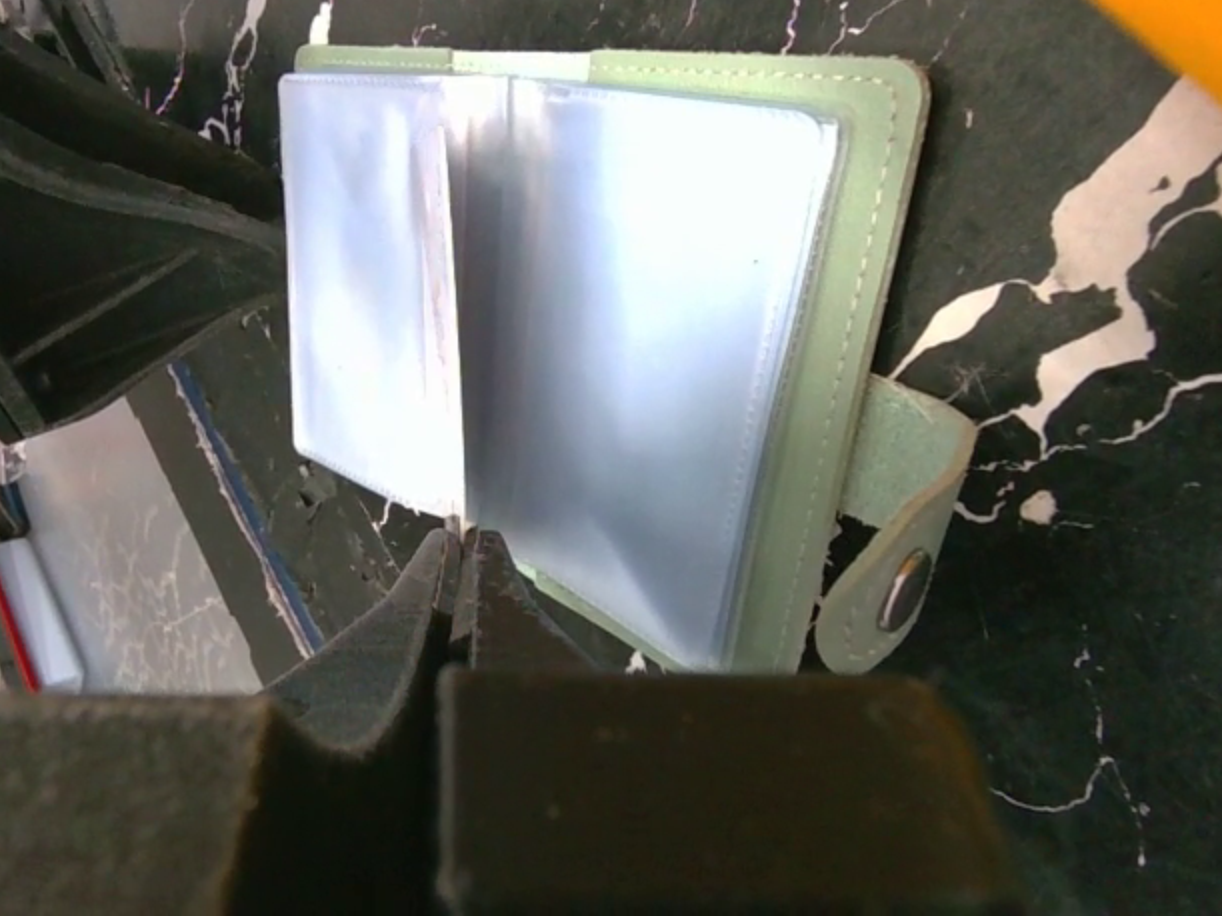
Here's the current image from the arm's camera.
Question: When the round metal stud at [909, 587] is spotted before the wallet during a straight side-to-side glance across the photo, toward which side, right or left, is the glance moving?
Answer: left

Question: If the wallet were shoved straight away from the round metal stud, which way would it slide in the camera's view, left or right?
Answer: left

